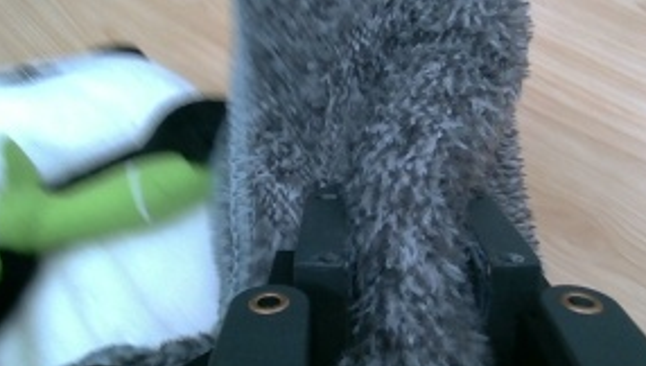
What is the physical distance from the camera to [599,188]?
23.6cm

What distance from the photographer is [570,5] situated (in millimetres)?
306

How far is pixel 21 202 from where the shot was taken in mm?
145

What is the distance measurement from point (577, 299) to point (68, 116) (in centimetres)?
17.8

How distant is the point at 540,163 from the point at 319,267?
20.9 cm

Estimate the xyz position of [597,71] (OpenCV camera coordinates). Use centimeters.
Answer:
(15.9, -6.5, 27.5)

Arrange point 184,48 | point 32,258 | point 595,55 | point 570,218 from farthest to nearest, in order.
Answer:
1. point 184,48
2. point 595,55
3. point 570,218
4. point 32,258

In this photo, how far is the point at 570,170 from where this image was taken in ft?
0.799

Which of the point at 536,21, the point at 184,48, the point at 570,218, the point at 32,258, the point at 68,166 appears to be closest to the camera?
the point at 32,258

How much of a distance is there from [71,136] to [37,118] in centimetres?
1.5

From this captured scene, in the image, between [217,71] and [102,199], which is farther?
[217,71]

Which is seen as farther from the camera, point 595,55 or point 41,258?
point 595,55

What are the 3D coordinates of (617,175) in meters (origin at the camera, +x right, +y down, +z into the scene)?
(0.149, -0.004, 0.238)

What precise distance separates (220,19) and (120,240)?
9.74 inches

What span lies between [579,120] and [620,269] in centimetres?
8.7

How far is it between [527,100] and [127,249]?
22.3cm

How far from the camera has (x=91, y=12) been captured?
15.33 inches

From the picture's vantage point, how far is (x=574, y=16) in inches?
11.79

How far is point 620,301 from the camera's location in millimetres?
205

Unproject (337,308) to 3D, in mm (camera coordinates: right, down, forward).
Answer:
(2, 19, 75)

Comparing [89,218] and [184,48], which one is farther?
[184,48]

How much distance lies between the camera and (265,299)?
7.1 centimetres

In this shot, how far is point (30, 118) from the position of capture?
0.182m
